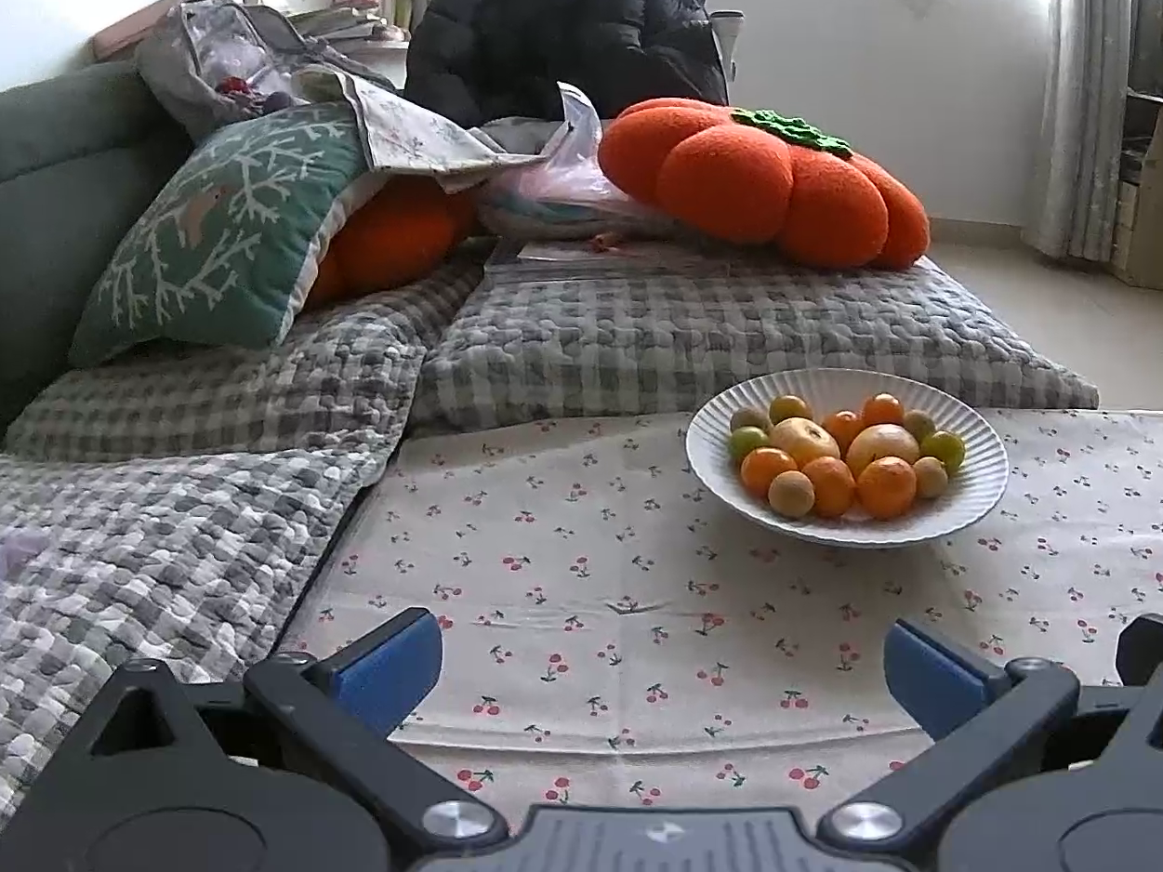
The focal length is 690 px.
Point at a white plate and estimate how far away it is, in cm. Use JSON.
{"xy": [975, 488], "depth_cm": 40.6}
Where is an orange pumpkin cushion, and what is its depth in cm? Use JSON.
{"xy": [403, 232], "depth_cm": 67.2}
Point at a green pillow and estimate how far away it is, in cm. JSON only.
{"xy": [221, 257], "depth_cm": 51.1}
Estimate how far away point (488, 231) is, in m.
0.79
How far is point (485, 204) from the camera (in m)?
0.75
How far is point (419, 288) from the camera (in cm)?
69.8
